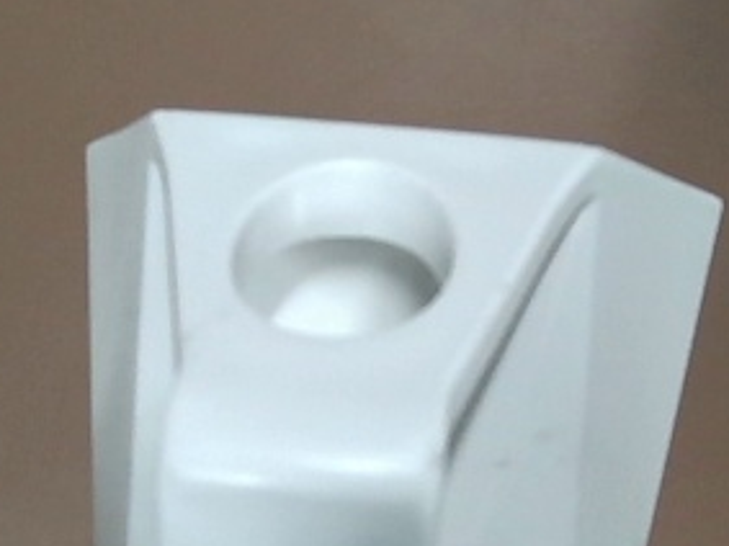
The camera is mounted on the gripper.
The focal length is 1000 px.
1. Find the depth of the point at (45, 302). No need to be exact.
Roughly 22 inches from the viewpoint.
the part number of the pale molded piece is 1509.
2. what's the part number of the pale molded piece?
its part number is 1509.
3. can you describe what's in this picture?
a pale, smooth molded part with a round hole near its top fills most of the view. it has angled side panels with raised edges, and the background is plain brown.
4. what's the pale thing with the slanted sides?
it looks like a smooth molded piece, maybe plastic, though i can't tell what it's for.
5. Which is farther away in this picture, the point at (60, 413) or the point at (544, 158)?
The point at (60, 413) is the more distant one.
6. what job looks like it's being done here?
it's hard to tell, but it might be lining up with or inspecting a molded part.
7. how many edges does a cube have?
twelve edges
8. Please determine whether the point seen at (387, 500) is closer to the camera than the point at (39, 83).
Yes.
9. Can you tell me whether the point at (470, 124) or the point at (310, 421) is closer to the camera?
The point at (310, 421), I think.
